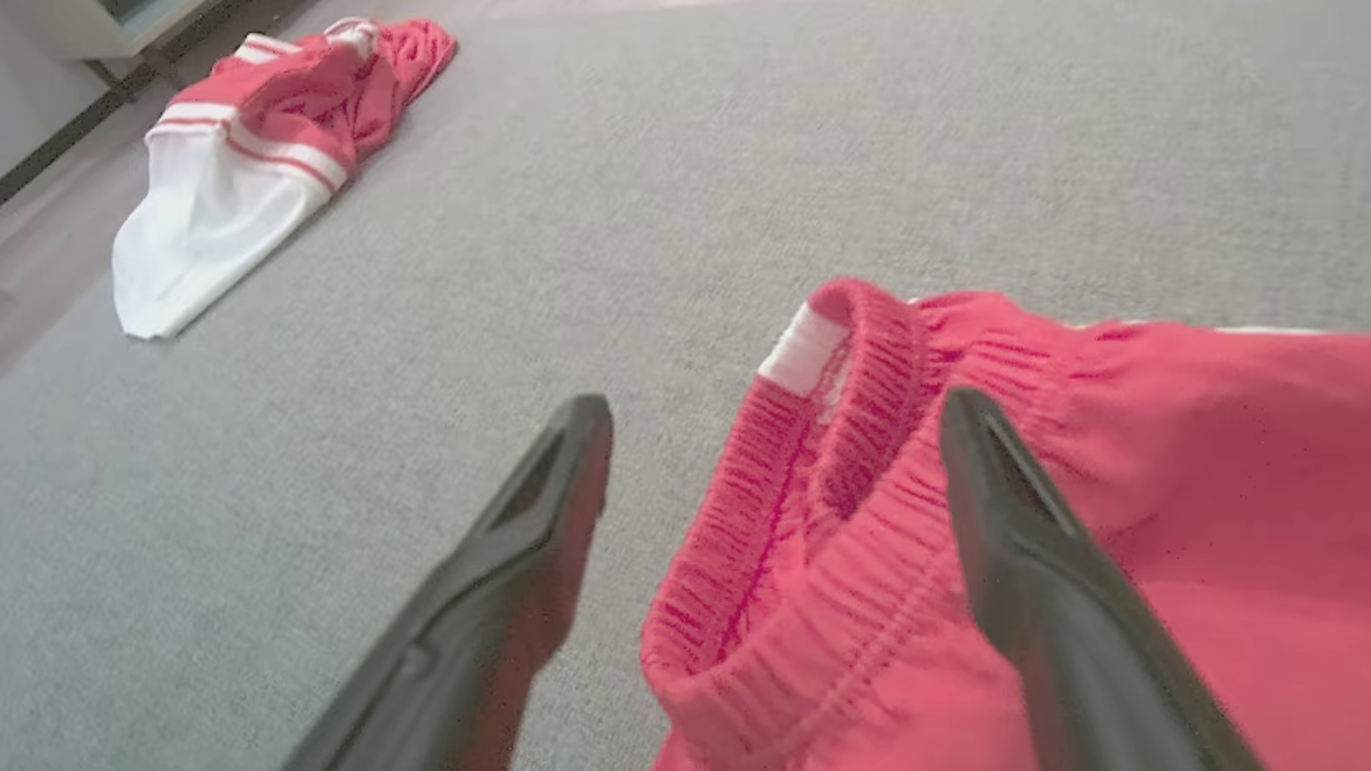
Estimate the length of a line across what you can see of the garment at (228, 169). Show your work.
Actual span ≈ 18.9 cm
Endpoints: (113, 272), (389, 27)
Span in the image = √((389 - 113)² + (272 - 27)²) = 369 px
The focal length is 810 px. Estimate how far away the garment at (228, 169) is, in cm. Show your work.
Depth = focal length × actual span / span in the image = 810 × 18.9 / 369 = 41.5 cm
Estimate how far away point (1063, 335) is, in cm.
13.9
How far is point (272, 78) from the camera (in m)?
0.380
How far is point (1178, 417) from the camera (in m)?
0.117
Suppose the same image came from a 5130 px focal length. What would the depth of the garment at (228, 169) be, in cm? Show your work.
Depth = focal length × actual span / span in the image = 5130 × 18.9 / 369 = 262.8 cm
